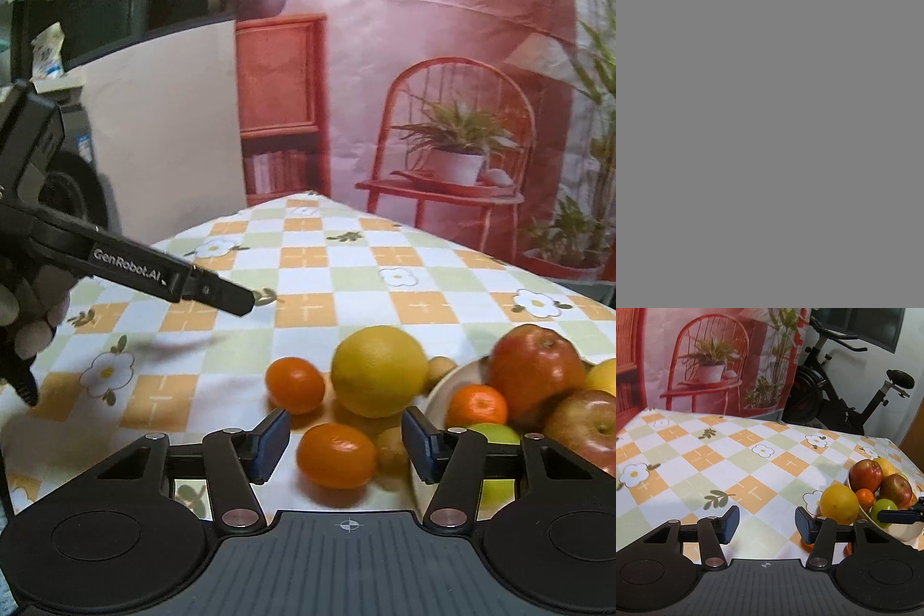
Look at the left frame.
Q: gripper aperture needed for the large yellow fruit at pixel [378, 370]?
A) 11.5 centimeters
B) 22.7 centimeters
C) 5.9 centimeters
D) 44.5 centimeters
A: C) 5.9 centimeters
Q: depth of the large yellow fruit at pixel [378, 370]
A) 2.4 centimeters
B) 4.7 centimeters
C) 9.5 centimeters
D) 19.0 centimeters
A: D) 19.0 centimeters
